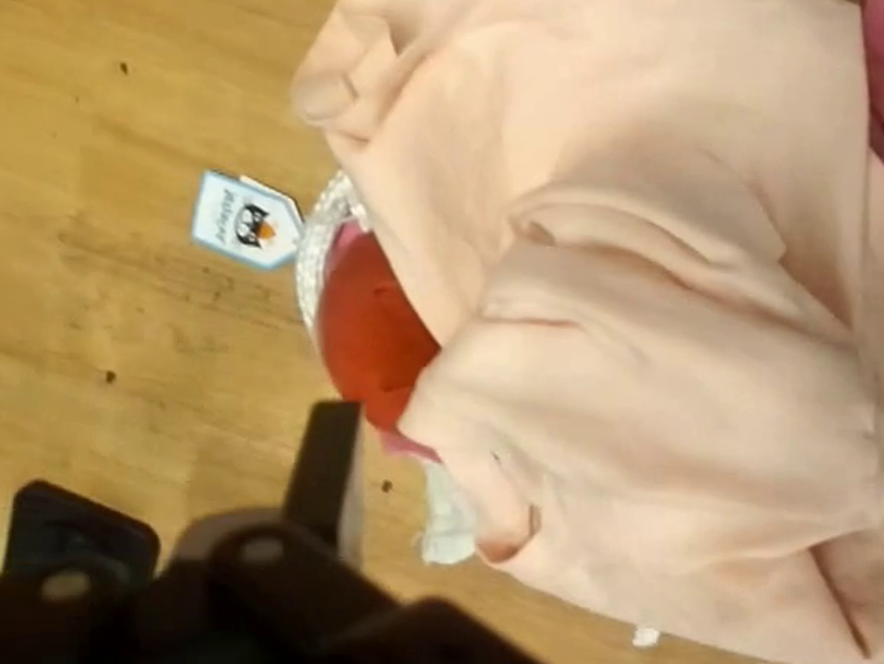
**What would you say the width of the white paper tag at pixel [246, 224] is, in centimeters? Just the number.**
3.4

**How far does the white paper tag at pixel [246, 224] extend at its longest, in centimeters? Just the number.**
4.8

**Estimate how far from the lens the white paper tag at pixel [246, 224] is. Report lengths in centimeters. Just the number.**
47.0

